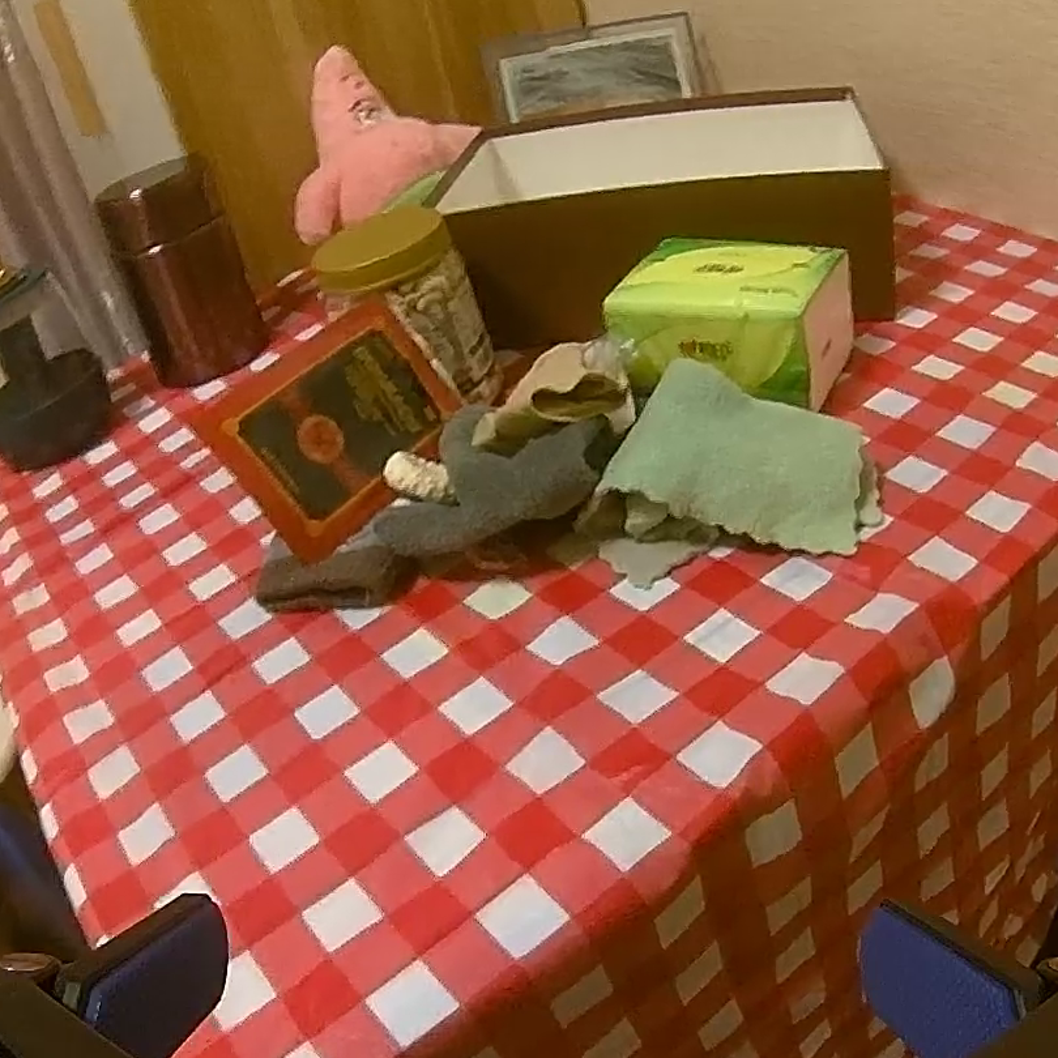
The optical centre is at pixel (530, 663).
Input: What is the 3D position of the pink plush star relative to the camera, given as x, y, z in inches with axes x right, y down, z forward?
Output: [-6.3, -19.3, 31.9]
